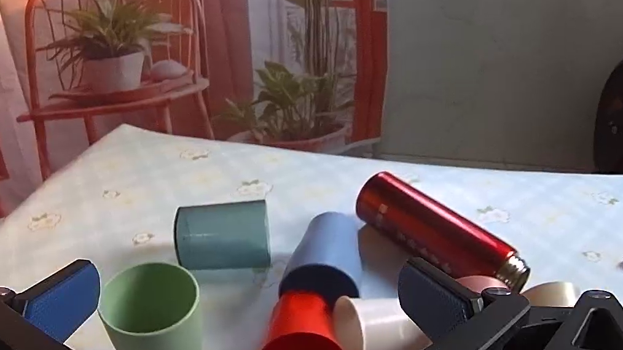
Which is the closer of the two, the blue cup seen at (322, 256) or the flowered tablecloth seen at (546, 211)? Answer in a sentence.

Out of the blue cup seen at (322, 256) and the flowered tablecloth seen at (546, 211), closest to the camera is the blue cup.

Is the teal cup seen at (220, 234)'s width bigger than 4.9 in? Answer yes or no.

no

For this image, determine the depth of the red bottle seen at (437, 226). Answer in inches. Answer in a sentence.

The red bottle seen at (437, 226) sits 17.1 in from the camera.

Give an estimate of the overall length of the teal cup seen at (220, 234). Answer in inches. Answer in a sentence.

Measured along its longest side, the teal cup seen at (220, 234) is about 3.8 in.

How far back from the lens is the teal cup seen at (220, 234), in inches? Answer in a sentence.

Seen from the camera, the teal cup seen at (220, 234) lies at a depth of 17.9 in.

